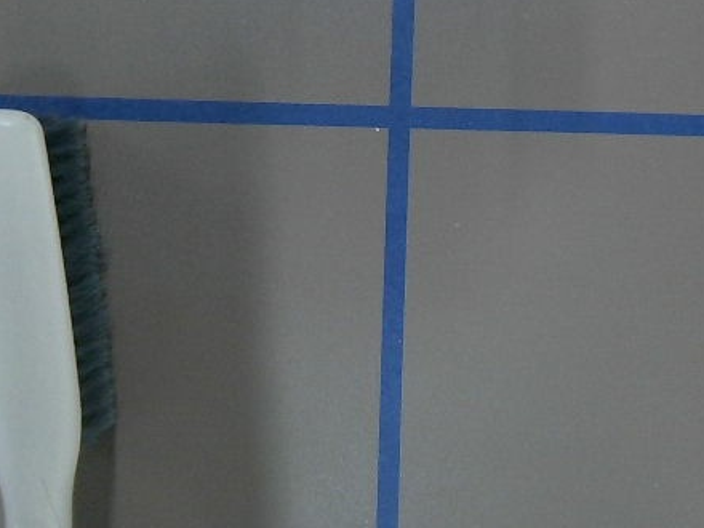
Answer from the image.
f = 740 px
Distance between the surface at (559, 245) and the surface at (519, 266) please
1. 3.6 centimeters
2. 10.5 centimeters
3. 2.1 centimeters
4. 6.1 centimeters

3. 2.1 centimeters

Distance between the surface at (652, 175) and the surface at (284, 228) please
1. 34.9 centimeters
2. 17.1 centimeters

2. 17.1 centimeters

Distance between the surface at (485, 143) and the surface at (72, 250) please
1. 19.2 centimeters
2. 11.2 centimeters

1. 19.2 centimeters

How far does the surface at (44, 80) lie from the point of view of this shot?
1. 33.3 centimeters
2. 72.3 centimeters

1. 33.3 centimeters

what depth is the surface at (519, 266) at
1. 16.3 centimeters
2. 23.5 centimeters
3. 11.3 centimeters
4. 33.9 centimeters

4. 33.9 centimeters

